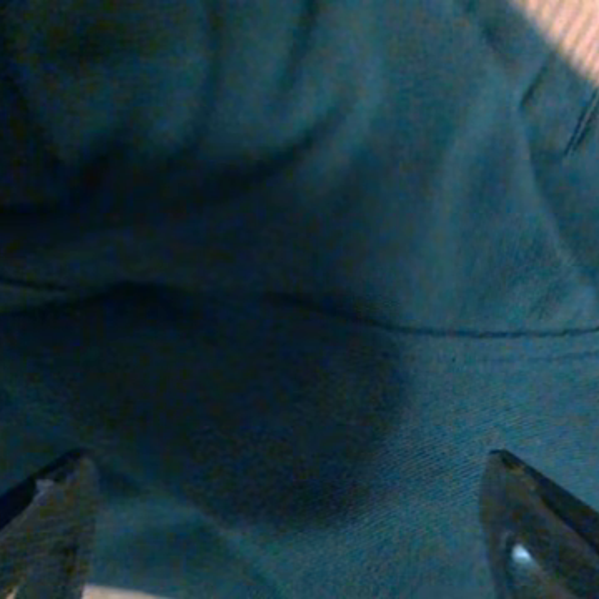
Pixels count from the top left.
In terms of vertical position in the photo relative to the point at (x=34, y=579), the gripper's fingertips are further up.
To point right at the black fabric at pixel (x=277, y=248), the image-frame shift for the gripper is up.
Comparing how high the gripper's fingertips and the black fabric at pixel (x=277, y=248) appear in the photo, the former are lower.
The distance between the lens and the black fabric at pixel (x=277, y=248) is 0.13 metres.
